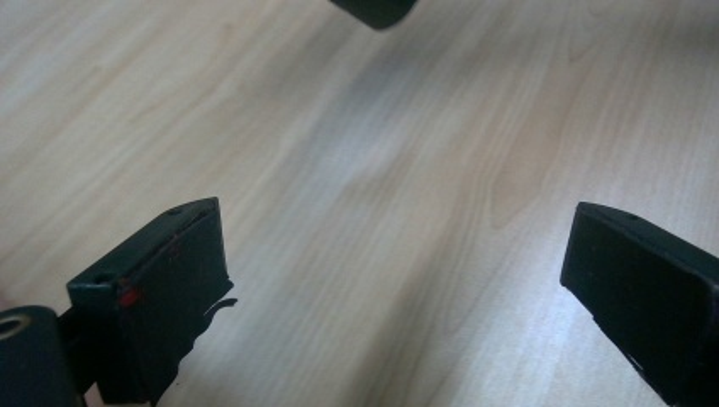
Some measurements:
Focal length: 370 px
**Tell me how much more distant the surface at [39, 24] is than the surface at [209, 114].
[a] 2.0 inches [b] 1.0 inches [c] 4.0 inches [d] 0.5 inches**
a

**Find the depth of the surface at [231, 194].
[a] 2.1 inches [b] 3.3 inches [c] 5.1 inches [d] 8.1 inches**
d

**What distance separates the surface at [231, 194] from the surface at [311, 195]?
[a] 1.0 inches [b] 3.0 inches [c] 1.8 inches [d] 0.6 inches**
c

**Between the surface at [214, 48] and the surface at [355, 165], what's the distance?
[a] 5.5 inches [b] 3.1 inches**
a

